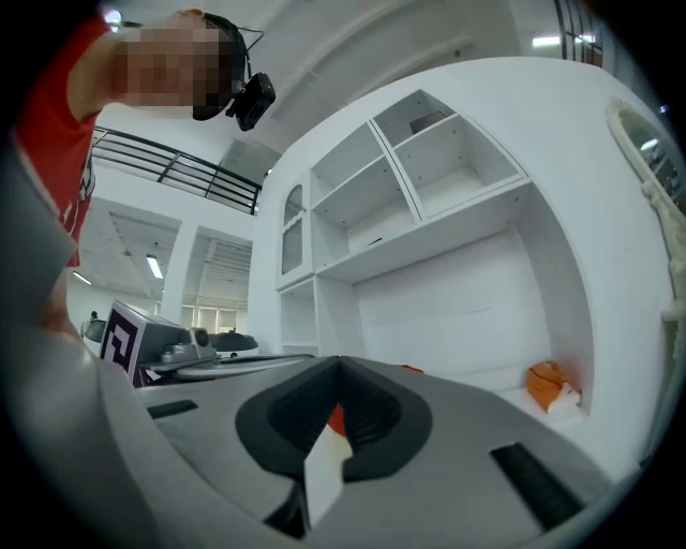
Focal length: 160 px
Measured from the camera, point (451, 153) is 433 mm away.
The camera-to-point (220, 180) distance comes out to 2164 mm.
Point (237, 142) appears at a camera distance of 2427 mm.
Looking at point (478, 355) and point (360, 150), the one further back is point (360, 150).
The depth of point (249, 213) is 2101 mm.
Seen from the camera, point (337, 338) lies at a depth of 554 mm.
